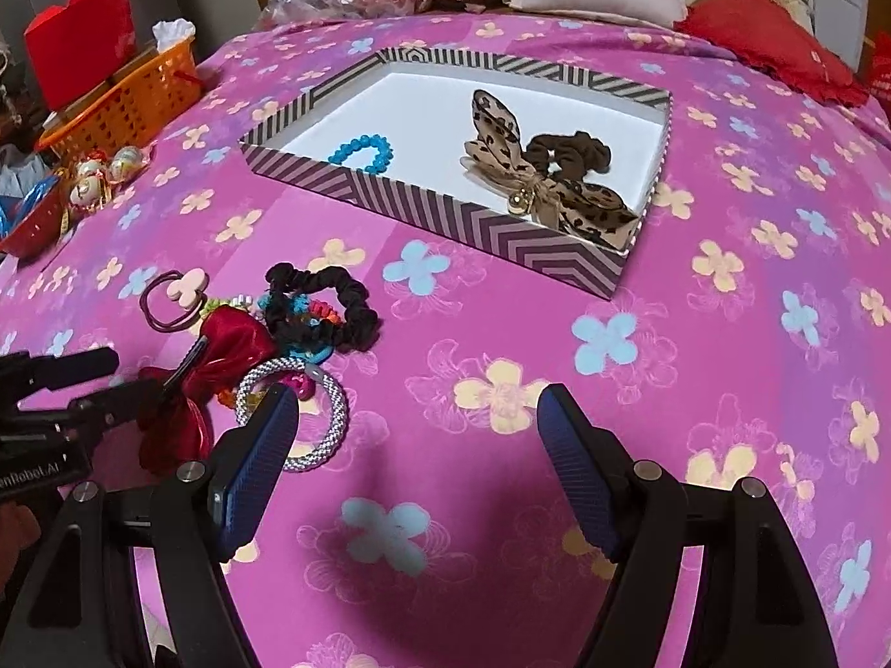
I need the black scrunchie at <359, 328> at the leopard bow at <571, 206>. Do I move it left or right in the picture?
Right

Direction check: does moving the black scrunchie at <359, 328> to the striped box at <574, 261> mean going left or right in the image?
Right

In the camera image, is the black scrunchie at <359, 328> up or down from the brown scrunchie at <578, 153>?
Down

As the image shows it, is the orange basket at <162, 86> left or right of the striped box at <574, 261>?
Left

